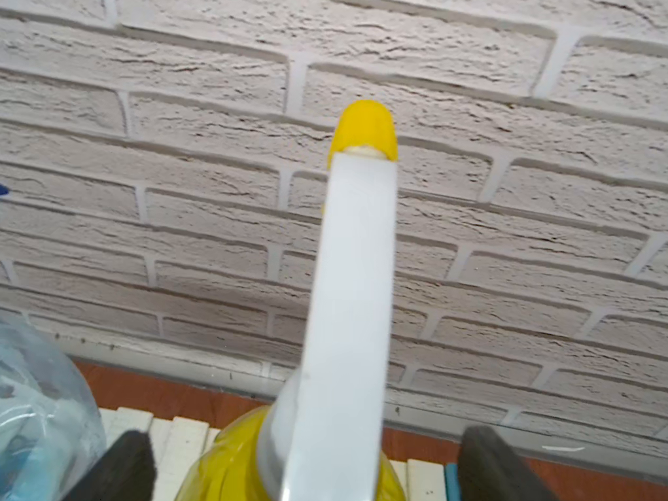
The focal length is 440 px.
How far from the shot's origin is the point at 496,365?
518mm

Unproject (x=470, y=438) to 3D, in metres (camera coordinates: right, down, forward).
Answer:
(0.028, 0.036, 0.098)

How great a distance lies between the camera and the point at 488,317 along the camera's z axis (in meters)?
0.465

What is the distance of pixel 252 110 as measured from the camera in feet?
1.081

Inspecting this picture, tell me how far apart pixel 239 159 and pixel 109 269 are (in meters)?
0.211

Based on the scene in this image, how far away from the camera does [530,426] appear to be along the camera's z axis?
1.926 ft

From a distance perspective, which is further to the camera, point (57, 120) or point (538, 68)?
point (57, 120)

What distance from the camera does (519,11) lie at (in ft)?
0.876

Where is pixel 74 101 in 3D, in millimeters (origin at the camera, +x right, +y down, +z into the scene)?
(-210, -113, 336)

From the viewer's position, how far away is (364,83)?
306 mm

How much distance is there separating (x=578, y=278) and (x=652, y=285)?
0.063 meters

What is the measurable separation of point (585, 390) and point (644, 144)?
30.6 centimetres

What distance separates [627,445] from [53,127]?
724 mm

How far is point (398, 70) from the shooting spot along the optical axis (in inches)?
11.74

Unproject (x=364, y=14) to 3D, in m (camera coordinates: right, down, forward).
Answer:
(0.019, -0.143, 0.274)

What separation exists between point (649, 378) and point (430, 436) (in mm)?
244

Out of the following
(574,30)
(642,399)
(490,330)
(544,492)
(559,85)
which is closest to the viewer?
(544,492)

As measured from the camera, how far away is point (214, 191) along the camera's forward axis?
386mm

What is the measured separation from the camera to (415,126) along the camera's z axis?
1.071 ft

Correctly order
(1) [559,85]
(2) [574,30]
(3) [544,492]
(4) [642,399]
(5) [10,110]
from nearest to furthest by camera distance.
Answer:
1. (3) [544,492]
2. (2) [574,30]
3. (1) [559,85]
4. (5) [10,110]
5. (4) [642,399]

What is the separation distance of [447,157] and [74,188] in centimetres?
33.3

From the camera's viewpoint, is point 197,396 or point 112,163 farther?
point 197,396

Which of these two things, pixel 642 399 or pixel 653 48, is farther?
pixel 642 399
